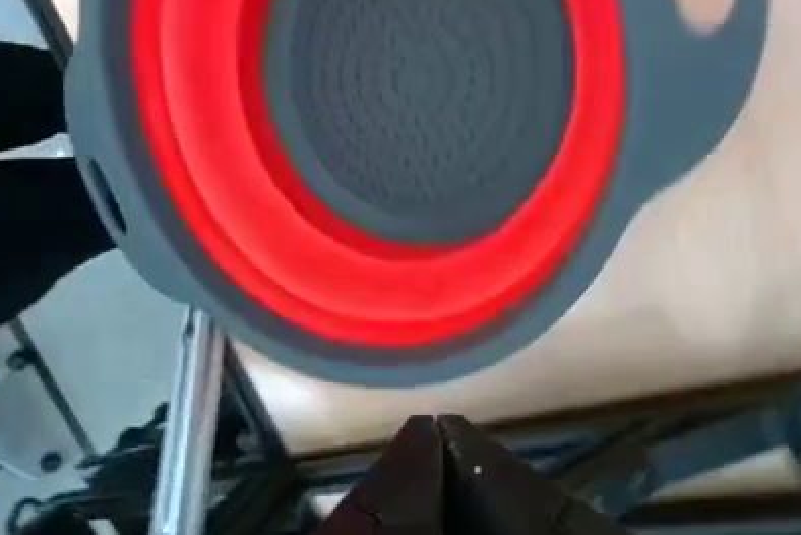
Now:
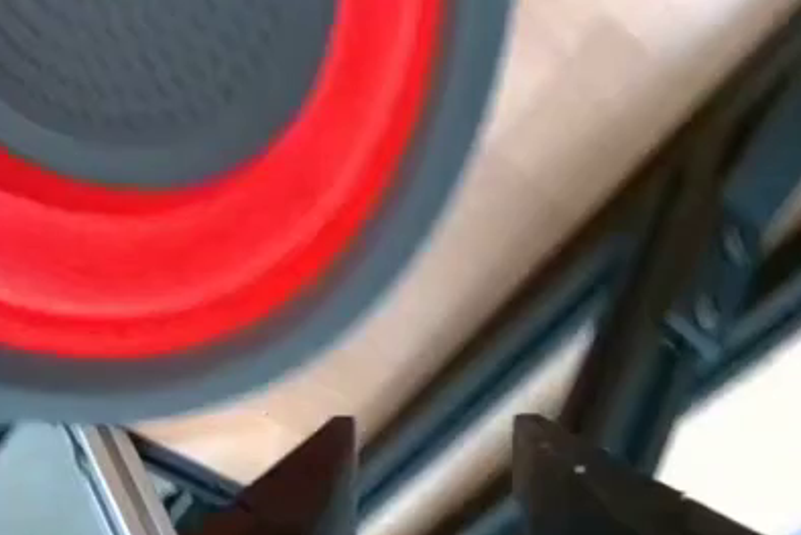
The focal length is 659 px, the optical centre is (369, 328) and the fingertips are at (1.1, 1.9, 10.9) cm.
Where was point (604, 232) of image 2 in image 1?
[585, 423]
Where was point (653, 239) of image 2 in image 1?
[605, 445]
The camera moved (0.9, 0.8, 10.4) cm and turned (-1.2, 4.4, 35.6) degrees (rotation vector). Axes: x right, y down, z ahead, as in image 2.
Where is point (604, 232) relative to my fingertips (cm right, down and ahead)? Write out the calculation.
Same point in image 1: (585, 423)
Lens distortion: small
Without the rotation = (585, 423) rotated by (1.2, -4.4, -35.6) degrees = (543, 283)
Shift in x = 543 - 604 = -61 px
Pixels from centre = 543 - 369 = 174 px
Depth = (focal length * move right - pixels from centre * move ahead) / shift = (659 * 0.9 - 174 * 10.4) / (-61) = (593.1 - 1809.6) / (-61) = -1216.5 / (-61) = 19.9 cm
Right of the camera = (x - centre x) * depth / focal length = (604 - 369) * 19.9 / 659 = 7.1 cm
Down from the camera = (y - centre y) * depth / focal length = (232 - 328) * 19.9 / 659 = -2.9 cm
From the fingertips = (right, down, depth) - fingertips = (7.1, -2.9, 19.9) - (1.1, 1.9, 10.9) = (6.0, -4.8, 9.0) cm
Is that point where the fingertips would close? no
